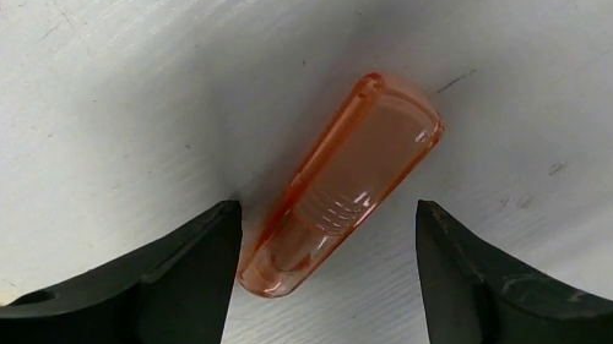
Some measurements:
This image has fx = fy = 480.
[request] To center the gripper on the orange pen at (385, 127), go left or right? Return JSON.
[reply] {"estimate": "right"}
